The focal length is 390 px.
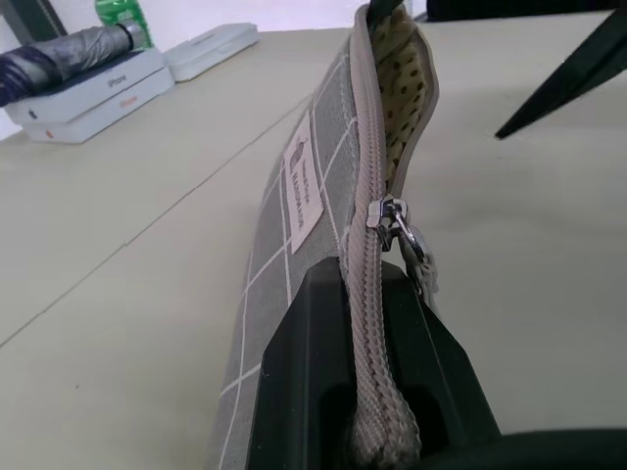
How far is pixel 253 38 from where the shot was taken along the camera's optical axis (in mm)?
666

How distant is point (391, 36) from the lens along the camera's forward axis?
0.124 meters

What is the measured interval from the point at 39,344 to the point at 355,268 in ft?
0.729

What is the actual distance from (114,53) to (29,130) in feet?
0.481

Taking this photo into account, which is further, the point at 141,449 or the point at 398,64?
the point at 141,449

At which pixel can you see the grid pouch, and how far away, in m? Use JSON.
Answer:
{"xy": [294, 196], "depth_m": 0.146}

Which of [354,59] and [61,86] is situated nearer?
[354,59]

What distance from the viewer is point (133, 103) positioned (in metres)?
0.501

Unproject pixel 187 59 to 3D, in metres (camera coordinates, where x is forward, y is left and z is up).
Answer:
(0.556, 0.183, 0.258)

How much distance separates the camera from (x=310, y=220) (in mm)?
126

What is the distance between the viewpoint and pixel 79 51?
1.534 ft

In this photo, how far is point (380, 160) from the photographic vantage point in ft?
0.292

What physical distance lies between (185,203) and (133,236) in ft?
0.151

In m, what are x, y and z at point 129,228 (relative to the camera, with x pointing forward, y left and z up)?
(0.288, 0.137, 0.006)

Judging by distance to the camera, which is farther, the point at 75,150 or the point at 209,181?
the point at 75,150

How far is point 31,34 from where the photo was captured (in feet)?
2.417

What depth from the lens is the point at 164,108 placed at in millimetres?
493
